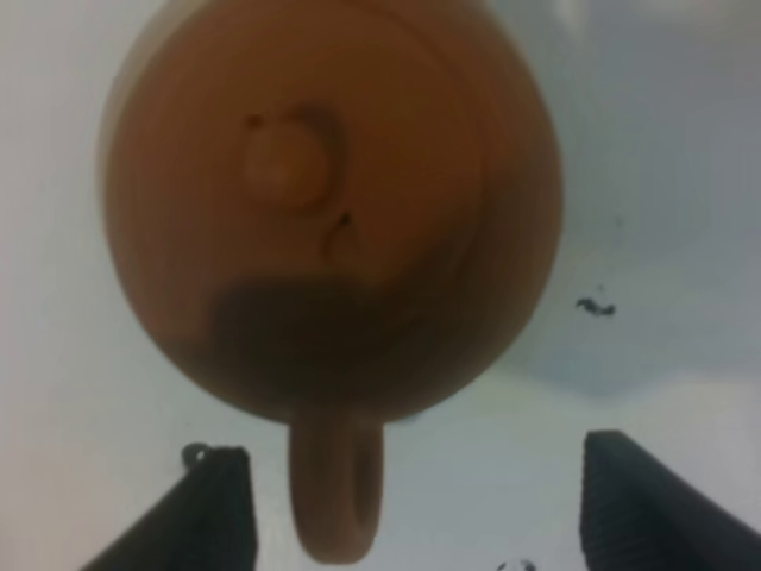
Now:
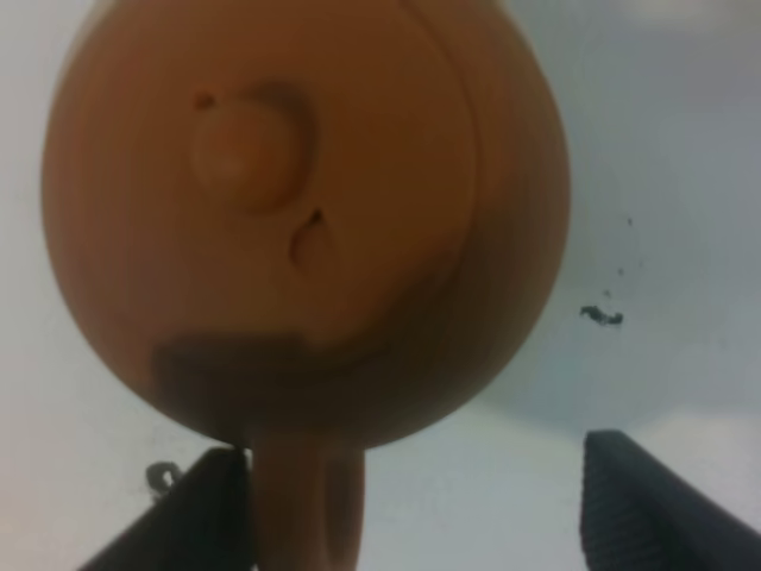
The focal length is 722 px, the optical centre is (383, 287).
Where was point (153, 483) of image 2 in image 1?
[188, 462]
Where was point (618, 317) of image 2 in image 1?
[611, 308]
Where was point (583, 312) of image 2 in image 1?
[578, 304]
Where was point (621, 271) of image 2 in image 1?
[613, 266]
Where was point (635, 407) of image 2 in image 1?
[627, 390]
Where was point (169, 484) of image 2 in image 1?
[203, 463]
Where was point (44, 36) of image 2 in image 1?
[91, 58]
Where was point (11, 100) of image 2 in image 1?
[61, 116]
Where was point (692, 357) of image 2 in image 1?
[679, 344]
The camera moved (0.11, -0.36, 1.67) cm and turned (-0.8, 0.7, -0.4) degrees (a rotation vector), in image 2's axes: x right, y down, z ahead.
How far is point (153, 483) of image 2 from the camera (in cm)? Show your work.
Match in image 1: (188, 462)
Lens distortion: small
Without the rotation = (188, 462) rotated by (0.8, -0.7, 0.4) degrees = (178, 451)
Parallax in y = 451 - 483 = -32 px
Pixels from centre = 451 - 287 = 164 px
Depth = (focal length * move down - pixels from centre * move ahead) / parallax = (722 * (-0.36) - 164 * 1.67) / (-32) = (-259.92 - 273.88) / (-32) = -533.8 / (-32) = 16.7 cm
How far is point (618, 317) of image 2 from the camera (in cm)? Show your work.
Match in image 1: (611, 308)
Lens distortion: small
Without the rotation = (611, 308) rotated by (0.8, -0.7, 0.4) degrees = (601, 299)
Parallax in y = 299 - 317 = -18 px
Pixels from centre = 299 - 287 = 12 px
Depth = (focal length * move down - pixels from centre * move ahead) / parallax = (722 * (-0.36) - 12 * 1.67) / (-18) = (-259.92 - 20.04) / (-18) = -279.96 / (-18) = 15.6 cm
